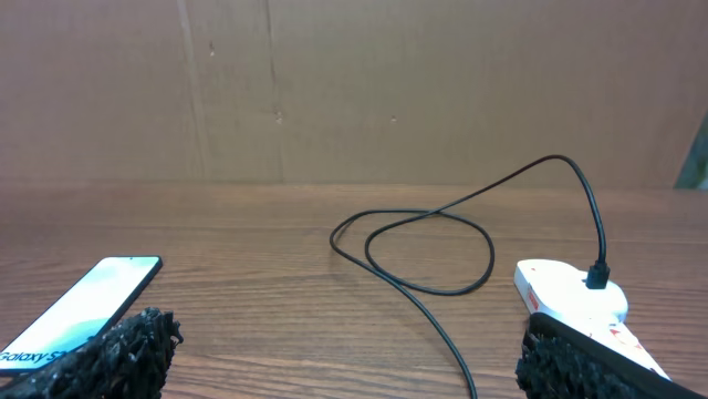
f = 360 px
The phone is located 37.3 cm from the end effector's fingertips.
